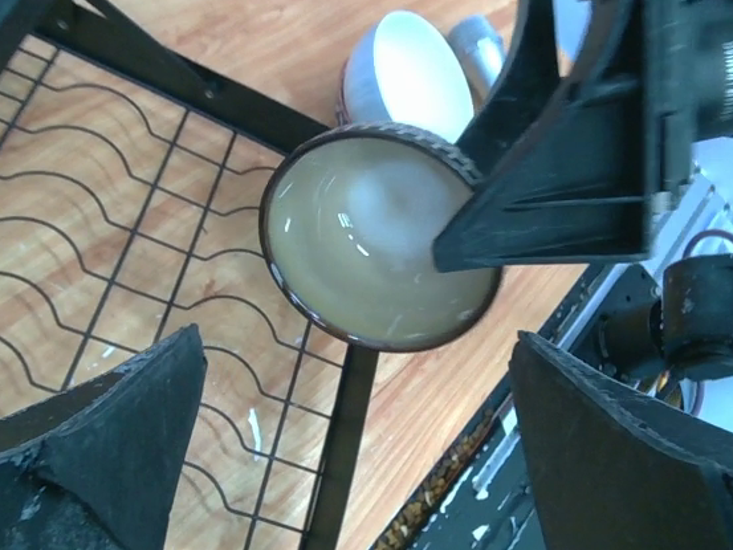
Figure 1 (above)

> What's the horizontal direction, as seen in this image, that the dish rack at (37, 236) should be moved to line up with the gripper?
right
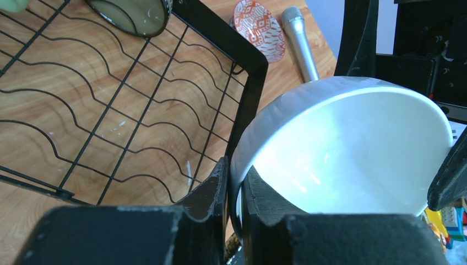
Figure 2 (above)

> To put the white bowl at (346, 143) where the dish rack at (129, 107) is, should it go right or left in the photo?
left
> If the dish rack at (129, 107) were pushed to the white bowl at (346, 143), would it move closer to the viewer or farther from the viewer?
closer
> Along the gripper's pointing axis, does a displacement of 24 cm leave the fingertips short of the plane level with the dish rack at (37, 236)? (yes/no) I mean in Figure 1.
No
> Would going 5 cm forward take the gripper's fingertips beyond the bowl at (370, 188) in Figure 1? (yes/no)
No
